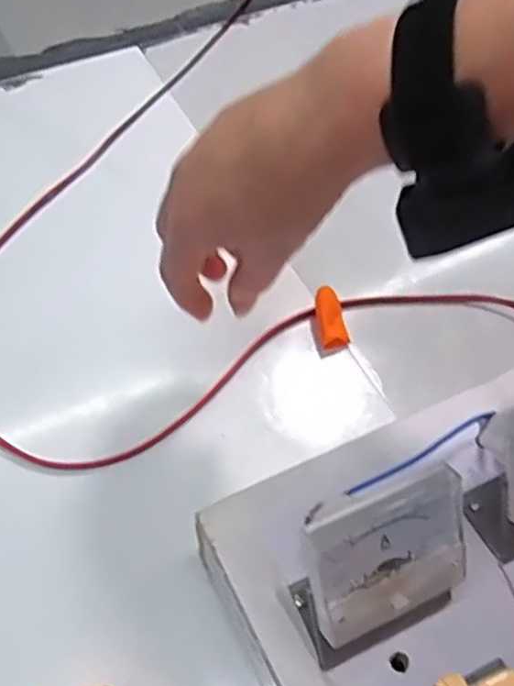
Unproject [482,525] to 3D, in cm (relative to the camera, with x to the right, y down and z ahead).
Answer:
(10.7, 8.7, 32.8)

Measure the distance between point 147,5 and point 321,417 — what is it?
20.69 inches

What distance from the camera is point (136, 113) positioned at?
0.614 meters

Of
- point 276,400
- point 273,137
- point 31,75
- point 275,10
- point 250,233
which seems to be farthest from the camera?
point 275,10

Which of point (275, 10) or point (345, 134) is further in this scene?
point (275, 10)

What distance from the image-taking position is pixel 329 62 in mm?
273

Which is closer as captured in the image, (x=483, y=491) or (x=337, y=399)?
(x=483, y=491)

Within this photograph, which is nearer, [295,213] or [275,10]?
[295,213]

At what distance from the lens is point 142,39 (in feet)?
2.184

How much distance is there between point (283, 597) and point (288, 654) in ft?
0.079

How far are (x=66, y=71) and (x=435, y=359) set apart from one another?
1.326 ft

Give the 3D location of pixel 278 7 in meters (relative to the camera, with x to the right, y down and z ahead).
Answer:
(0.020, -0.324, 0.705)

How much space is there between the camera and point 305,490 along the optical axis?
1.097ft

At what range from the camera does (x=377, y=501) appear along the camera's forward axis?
25.8cm

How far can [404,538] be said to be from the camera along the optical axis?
267 millimetres

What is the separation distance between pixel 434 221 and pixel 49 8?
597 mm

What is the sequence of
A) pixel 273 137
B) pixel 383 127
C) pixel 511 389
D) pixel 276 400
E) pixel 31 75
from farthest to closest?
pixel 31 75
pixel 276 400
pixel 511 389
pixel 273 137
pixel 383 127

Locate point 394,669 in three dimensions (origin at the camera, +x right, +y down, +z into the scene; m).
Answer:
(0.059, 0.139, 0.290)

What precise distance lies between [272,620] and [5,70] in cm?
54.2

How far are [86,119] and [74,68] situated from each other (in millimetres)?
46

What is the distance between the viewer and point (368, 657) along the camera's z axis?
29.1cm

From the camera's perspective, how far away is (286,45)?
26.41 inches

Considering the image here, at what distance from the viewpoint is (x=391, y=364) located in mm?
467
